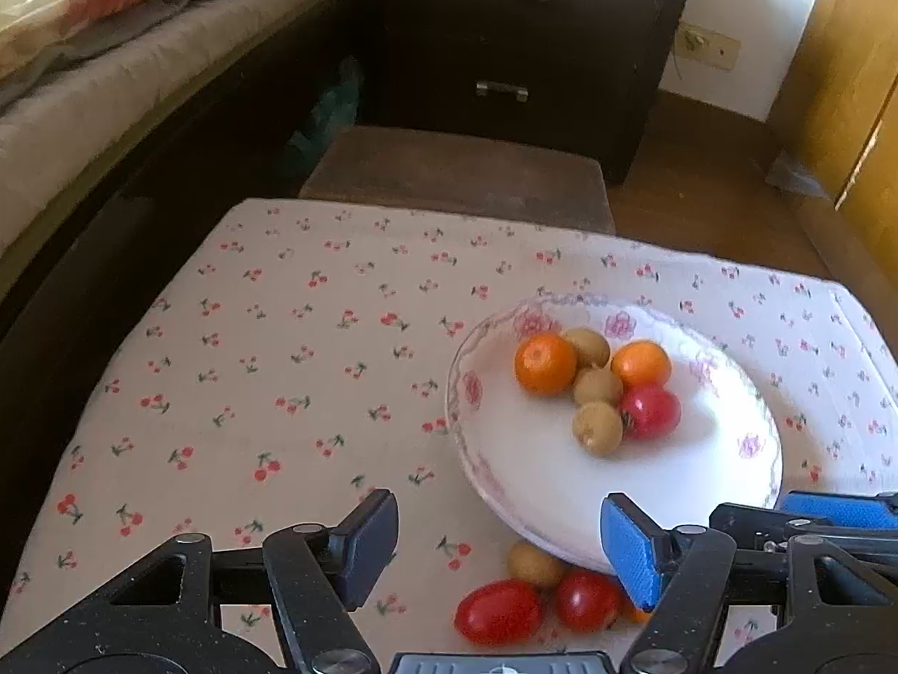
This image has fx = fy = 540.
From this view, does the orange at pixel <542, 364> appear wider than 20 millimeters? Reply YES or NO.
YES
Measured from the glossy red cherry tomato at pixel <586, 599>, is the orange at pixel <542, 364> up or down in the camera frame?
up
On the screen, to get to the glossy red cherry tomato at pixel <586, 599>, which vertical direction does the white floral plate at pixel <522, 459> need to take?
down
